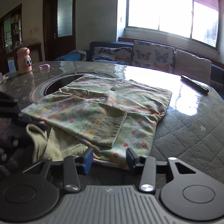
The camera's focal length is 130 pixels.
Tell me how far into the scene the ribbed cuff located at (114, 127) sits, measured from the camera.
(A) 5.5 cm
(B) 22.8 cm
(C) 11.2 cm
B
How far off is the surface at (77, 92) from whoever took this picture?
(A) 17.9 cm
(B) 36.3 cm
B
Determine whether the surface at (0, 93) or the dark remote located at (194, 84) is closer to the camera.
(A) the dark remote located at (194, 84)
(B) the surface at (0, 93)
B
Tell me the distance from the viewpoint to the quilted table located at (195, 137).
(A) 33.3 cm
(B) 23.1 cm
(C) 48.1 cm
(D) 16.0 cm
B
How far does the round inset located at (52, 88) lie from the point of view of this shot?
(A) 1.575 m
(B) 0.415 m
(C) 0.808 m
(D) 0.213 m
B
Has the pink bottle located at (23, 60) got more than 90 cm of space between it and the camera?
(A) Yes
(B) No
B
